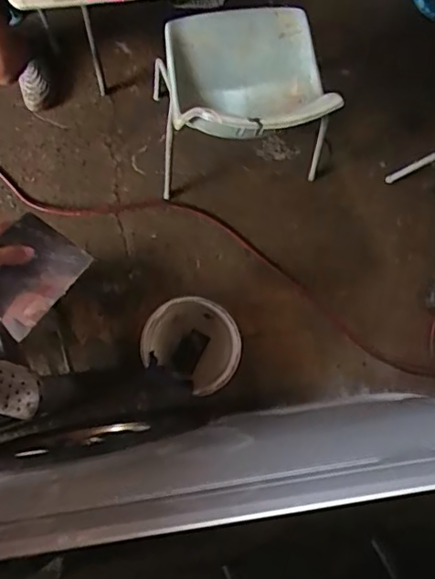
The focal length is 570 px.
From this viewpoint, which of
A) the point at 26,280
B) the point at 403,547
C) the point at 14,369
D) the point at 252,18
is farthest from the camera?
the point at 252,18

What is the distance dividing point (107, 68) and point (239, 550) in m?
1.752

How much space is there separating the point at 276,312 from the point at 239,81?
796 millimetres

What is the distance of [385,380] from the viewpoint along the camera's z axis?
6.681ft

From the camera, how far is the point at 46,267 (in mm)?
662

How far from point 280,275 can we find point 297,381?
1.249 feet

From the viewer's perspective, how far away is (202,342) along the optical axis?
1.845 meters

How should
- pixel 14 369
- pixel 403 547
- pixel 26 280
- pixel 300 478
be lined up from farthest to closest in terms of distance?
1. pixel 14 369
2. pixel 403 547
3. pixel 300 478
4. pixel 26 280

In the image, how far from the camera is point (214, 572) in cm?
105.2

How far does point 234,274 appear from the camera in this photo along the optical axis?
6.691 feet

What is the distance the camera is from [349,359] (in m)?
2.045

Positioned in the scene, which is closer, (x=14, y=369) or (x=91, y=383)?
(x=14, y=369)

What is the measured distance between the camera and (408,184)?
7.038ft

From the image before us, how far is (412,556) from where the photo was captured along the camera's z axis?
1126mm

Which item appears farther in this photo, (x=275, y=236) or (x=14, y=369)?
(x=275, y=236)

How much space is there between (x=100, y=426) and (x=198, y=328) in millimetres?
450

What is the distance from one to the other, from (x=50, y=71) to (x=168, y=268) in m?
0.852

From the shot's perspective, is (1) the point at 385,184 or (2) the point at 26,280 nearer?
(2) the point at 26,280

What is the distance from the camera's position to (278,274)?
6.695 feet

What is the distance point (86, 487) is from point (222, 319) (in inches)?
29.32

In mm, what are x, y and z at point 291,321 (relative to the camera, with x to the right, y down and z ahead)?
(264, 114, 2042)

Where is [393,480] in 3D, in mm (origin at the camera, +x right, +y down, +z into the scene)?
(233, 254, 776)

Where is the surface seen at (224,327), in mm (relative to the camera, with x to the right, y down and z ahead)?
(21, 118, 1793)
